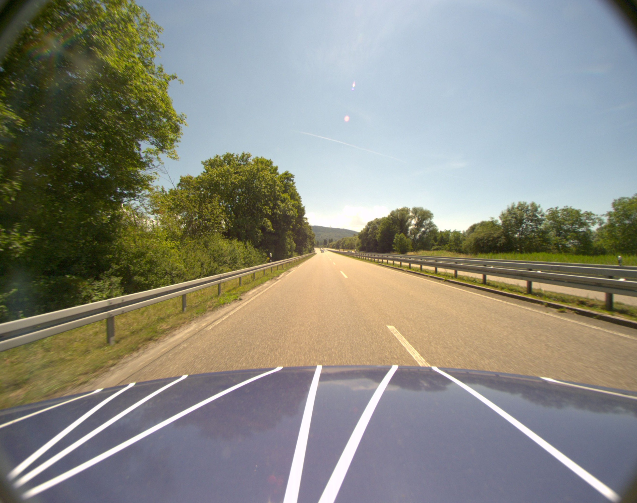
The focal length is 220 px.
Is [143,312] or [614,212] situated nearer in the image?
[143,312]

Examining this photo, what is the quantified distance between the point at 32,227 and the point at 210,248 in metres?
10.0

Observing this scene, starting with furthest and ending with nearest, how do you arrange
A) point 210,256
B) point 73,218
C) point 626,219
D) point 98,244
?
1. point 626,219
2. point 210,256
3. point 98,244
4. point 73,218

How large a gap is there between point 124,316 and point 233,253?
491 inches

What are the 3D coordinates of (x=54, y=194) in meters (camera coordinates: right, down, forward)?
(-6.49, -1.46, 5.47)

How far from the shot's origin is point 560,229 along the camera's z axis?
158 ft

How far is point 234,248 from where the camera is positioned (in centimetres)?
1630

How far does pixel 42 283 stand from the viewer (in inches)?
218

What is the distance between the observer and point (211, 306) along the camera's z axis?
6.78m

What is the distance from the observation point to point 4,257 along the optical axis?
4049 millimetres

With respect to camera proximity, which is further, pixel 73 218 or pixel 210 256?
pixel 210 256

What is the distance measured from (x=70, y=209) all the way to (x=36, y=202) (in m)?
1.15

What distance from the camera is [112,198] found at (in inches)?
279

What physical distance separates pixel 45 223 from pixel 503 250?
44.3 m

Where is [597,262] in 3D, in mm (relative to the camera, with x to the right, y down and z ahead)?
(22836, 728, 18388)

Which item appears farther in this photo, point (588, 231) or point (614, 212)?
point (588, 231)

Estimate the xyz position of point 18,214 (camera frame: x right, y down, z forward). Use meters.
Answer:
(-6.01, -0.79, 4.46)

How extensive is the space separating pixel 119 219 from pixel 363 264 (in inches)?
799

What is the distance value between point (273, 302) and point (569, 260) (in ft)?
92.7

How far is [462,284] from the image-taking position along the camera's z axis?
32.1 feet

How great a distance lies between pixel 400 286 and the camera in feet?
32.5

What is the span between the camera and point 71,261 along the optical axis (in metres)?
6.08

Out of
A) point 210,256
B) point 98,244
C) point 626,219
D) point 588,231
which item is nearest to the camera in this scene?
point 98,244
